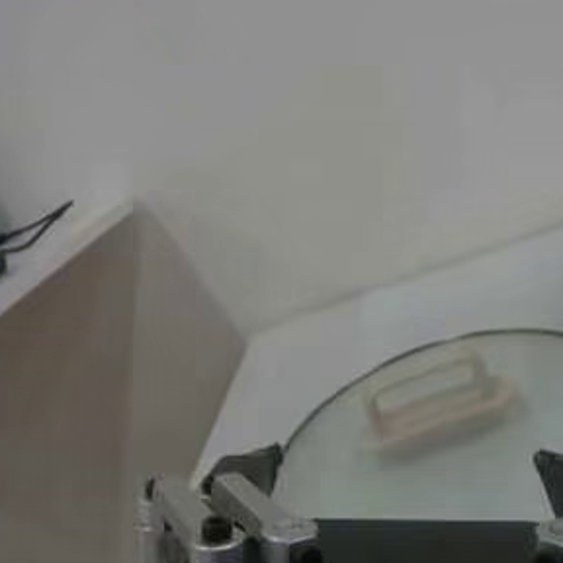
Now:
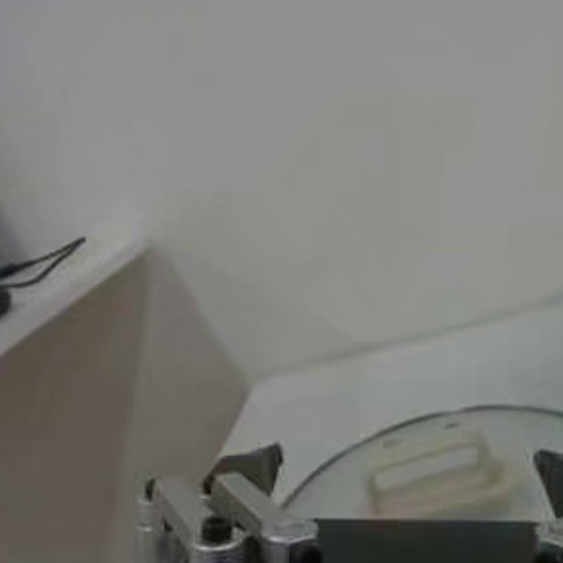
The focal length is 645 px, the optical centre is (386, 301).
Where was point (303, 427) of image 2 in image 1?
[302, 373]
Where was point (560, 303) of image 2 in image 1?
[546, 233]
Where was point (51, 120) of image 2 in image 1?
[26, 84]
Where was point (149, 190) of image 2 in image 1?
[131, 149]
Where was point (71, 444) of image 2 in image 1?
[76, 409]
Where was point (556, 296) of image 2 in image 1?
[542, 226]
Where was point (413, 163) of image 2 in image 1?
[393, 102]
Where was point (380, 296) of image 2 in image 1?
[369, 239]
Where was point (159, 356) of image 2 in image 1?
[155, 315]
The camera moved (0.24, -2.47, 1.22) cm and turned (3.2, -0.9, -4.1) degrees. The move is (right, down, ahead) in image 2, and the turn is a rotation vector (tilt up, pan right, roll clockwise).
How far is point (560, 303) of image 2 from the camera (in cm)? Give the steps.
Same point in image 1: (546, 233)
Lens distortion: small
With the camera's turn undone = (546, 233) rotated by (-3.2, 0.9, 4.1) degrees = (559, 281)
Parallax in y = 281 - 303 = -22 px
Pixels from centre = 281 - 301 = -20 px
Depth = (focal length · move down - pixels from centre · move ahead) / parallax = (645 · (-2.47) - (-20) · 1.22) / (-22) = (-1593.15 - (-24.4)) / (-22) = -1568.75 / (-22) = 71.3 cm
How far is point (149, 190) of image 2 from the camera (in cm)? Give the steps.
Same point in image 1: (131, 149)
Lens distortion: small
With the camera's turn undone = (131, 149) rotated by (-3.2, 0.9, 4.1) degrees = (156, 170)
Parallax in y = 170 - 190 = -20 px
Pixels from centre = 170 - 301 = -131 px
Depth = (focal length · move down - pixels from centre · move ahead) / parallax = (645 · (-2.47) - (-131) · 1.22) / (-20) = (-1593.15 - (-159.82)) / (-20) = -1433.33 / (-20) = 71.7 cm
